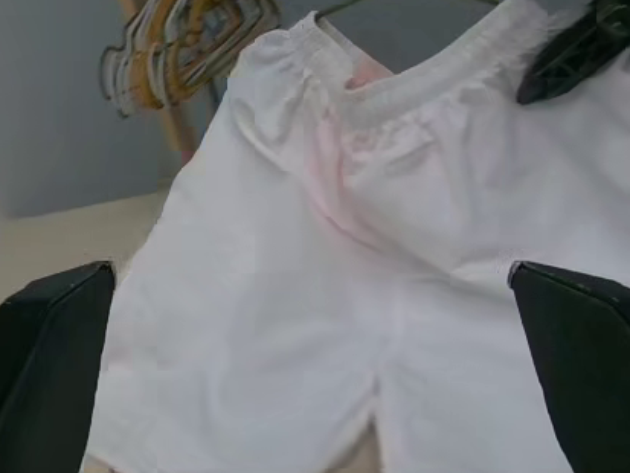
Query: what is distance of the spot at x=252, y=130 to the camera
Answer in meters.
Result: 0.414 m
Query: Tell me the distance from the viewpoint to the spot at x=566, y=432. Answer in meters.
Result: 0.092 m
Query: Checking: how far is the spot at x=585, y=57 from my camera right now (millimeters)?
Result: 336 mm
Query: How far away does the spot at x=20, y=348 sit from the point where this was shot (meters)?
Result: 0.066 m
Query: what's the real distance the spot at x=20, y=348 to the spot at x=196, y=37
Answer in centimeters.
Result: 63.9 cm
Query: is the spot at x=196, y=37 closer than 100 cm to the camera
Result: yep
